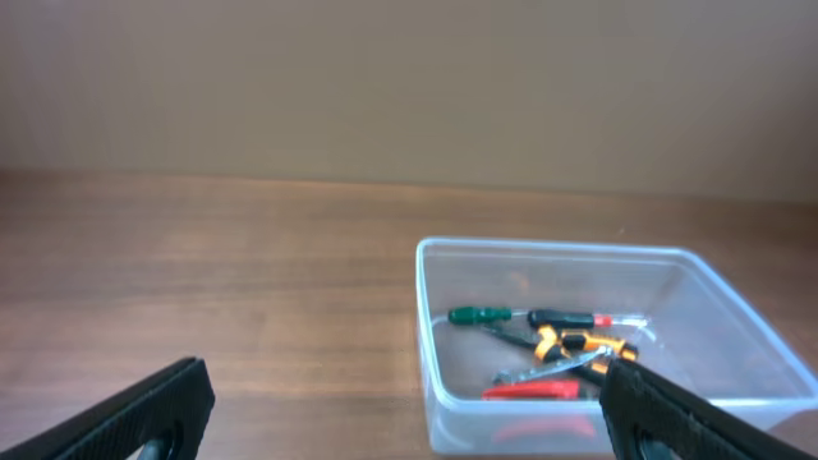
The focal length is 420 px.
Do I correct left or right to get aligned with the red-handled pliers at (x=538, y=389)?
right
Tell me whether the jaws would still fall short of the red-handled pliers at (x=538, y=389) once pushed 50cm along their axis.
no
